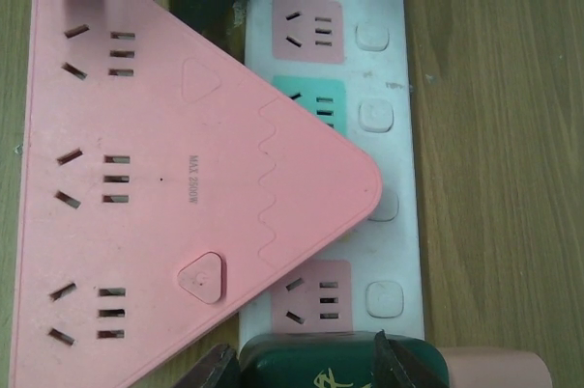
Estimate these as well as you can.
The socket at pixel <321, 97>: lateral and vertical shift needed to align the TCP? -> It needs 0.7 centimetres right and 5.2 centimetres up.
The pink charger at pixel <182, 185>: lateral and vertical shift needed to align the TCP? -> It needs 4.1 centimetres left and 3.1 centimetres up.
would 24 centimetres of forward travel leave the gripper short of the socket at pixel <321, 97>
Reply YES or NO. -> NO
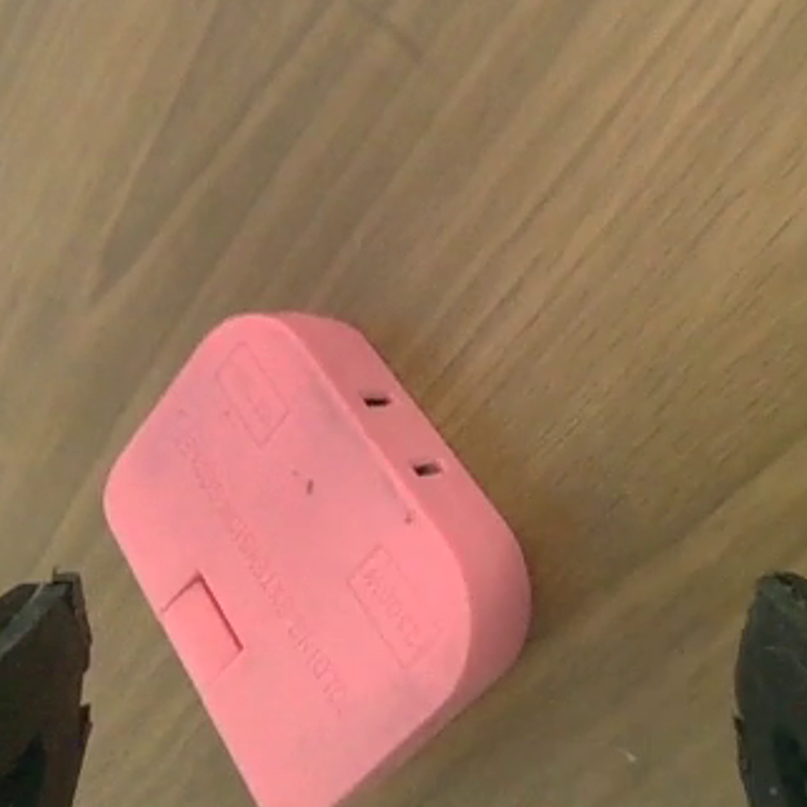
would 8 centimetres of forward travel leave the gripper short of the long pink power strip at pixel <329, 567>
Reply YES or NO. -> NO
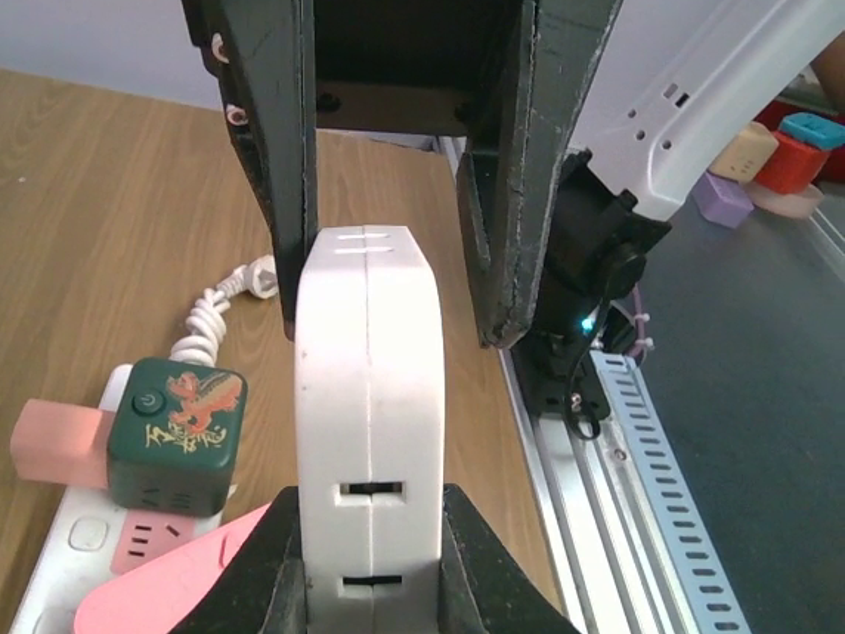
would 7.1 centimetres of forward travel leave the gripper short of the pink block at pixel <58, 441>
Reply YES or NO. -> YES
